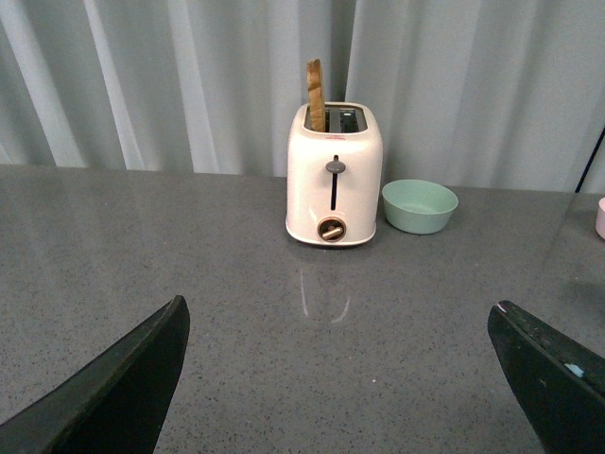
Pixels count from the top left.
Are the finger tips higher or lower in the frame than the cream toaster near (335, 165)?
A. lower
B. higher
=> A.
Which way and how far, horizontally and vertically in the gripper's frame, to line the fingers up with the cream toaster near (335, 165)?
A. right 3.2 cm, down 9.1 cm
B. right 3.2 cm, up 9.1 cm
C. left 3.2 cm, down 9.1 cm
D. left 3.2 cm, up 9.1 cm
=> A.
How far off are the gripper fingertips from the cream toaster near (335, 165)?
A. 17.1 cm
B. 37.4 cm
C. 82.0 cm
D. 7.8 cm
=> B.
